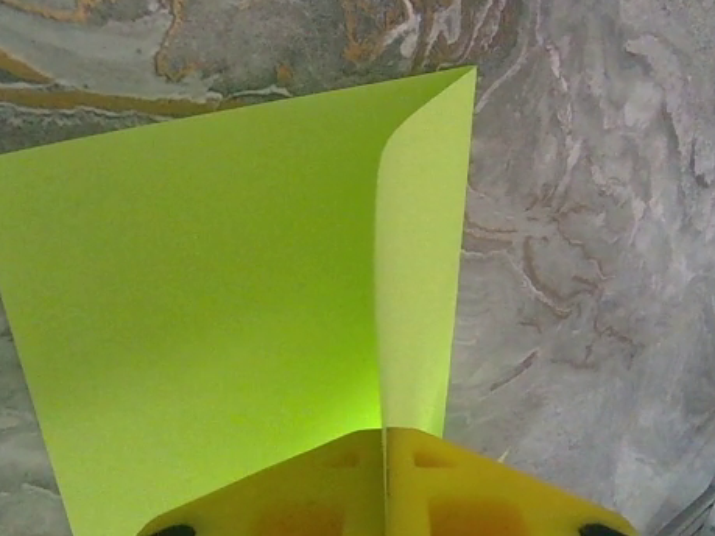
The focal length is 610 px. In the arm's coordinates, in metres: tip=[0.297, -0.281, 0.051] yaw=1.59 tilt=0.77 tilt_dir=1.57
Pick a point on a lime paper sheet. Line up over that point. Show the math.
Lime paper sheet: pixel (228, 284)
Where the gripper would land: (263, 366)
Error right in the picture ≈ -0.006 m
Error up in the picture ≈ 0.020 m
Picture right, in the arm's axes = (cos(yaw), sin(yaw)) = (cos(1.59), sin(1.59)) = (-0.019, 1.000)
Picture up, in the arm's axes = (-sin(yaw), cos(yaw)) = (-1.000, -0.019)
Move = error right · picture right + error up · picture up = -0.006 · (-0.019, 1.000) + 0.020 · (-1.000, -0.019) = (-0.020, -0.006) m
Target = tip + move = (0.297, -0.281) + (-0.020, -0.006) = (0.277, -0.287) m
Length of the move = √((-0.020)² + (-0.006)²) = 0.021 m
Lined up before moving (within 0.02 m)? 0.021 ≥ 0.02, so no
